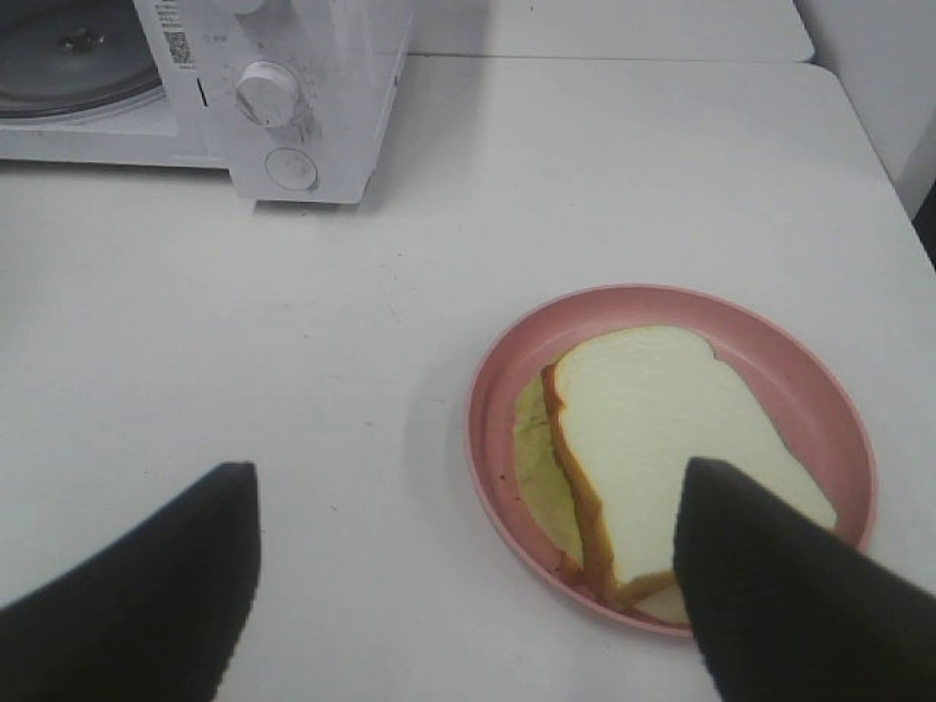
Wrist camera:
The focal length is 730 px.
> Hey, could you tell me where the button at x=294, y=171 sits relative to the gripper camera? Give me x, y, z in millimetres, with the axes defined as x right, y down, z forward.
(-122, -106, 515)
